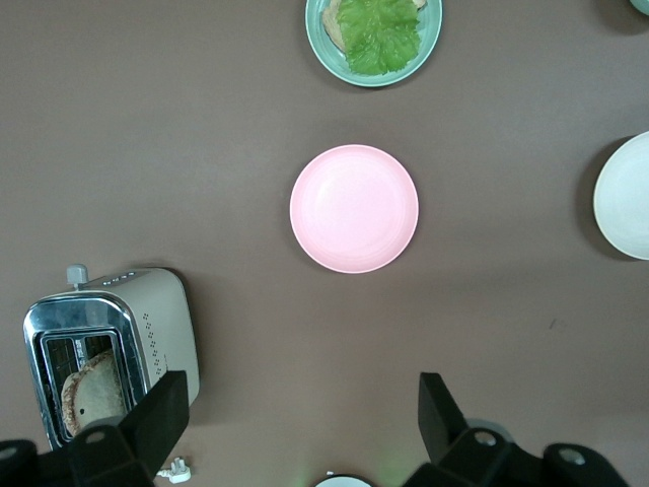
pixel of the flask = not in the image
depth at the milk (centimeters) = not in frame
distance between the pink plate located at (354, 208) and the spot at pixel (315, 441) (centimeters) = 42.2
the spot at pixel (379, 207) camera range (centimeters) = 63.0
